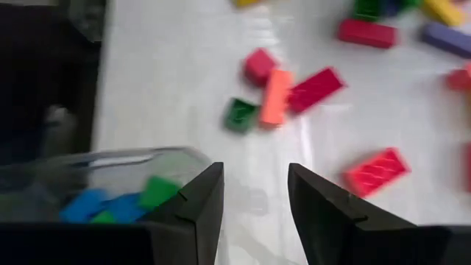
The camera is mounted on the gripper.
Operator: Should I tell a person facing the camera to turn to their left from the red long block near (358, 32) to find the long orange brick near (280, 80)?
Robot: no
Operator: Which way should the red long block near (358, 32) slide to reach the farther side edge of the photo, left or right?
Robot: left
Operator: If a printer prints this photo starting from its bottom edge, which of the long orange brick near (280, 80) or the red long block near (358, 32) gets printed first?
Robot: the long orange brick
Operator: Cropping in from just one edge, from which edge, top or bottom, would the long orange brick near (280, 80) survive longer than the red long block near (358, 32)?
Robot: top
